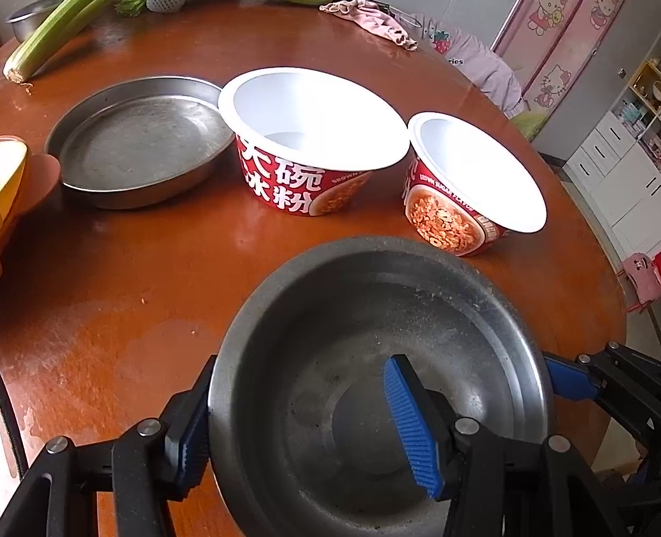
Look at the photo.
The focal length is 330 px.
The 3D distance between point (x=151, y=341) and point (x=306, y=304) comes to 0.07m.
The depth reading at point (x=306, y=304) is 0.13m.
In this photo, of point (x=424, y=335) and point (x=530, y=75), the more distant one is point (x=530, y=75).
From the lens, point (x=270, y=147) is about 0.14m away.
